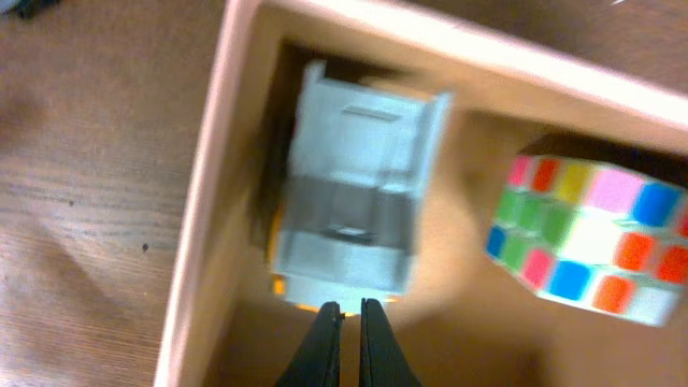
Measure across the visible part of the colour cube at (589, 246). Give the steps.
True size ≈ 5.8 cm
Endpoints: (574, 305), (612, 165)
Apparent size = √((612 - 574)² + (305 - 165)²) = 145 px
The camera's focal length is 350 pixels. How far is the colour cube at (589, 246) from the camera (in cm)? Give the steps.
Distance = focal length · true size / apparent size = 350 · 5.8 / 145 = 14.0 cm
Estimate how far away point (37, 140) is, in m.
0.177
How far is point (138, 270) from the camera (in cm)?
19.3
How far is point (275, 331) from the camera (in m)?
0.202
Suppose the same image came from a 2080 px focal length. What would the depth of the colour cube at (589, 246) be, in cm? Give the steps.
Distance = focal length · true size / apparent size = 2080 · 5.8 / 145 = 83.2 cm
